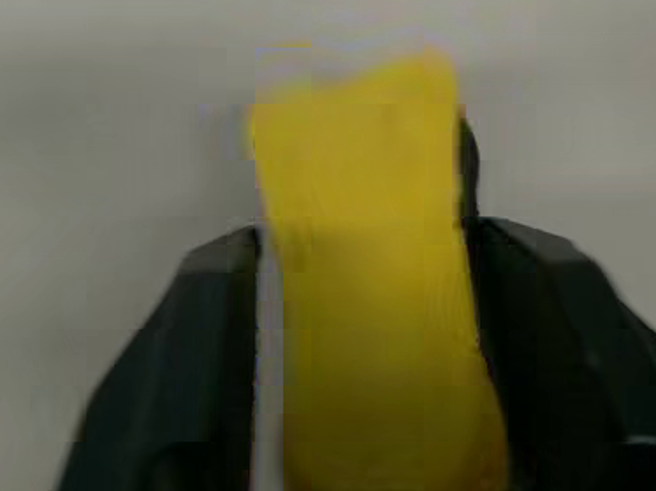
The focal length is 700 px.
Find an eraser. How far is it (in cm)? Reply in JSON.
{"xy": [375, 277], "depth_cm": 8.8}
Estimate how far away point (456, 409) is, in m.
0.082
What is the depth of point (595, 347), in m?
0.068
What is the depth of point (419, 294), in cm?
8.7
